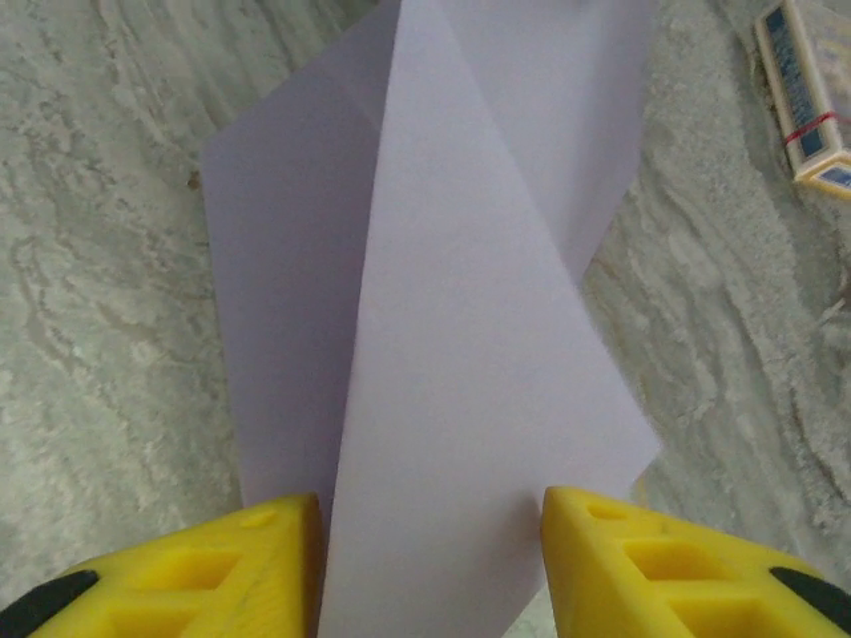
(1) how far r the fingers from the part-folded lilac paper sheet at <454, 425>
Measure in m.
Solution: 0.021 m
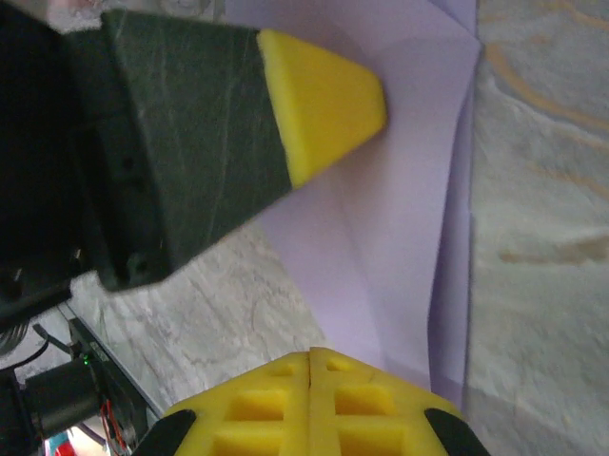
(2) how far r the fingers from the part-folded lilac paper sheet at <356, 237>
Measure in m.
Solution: 0.047 m
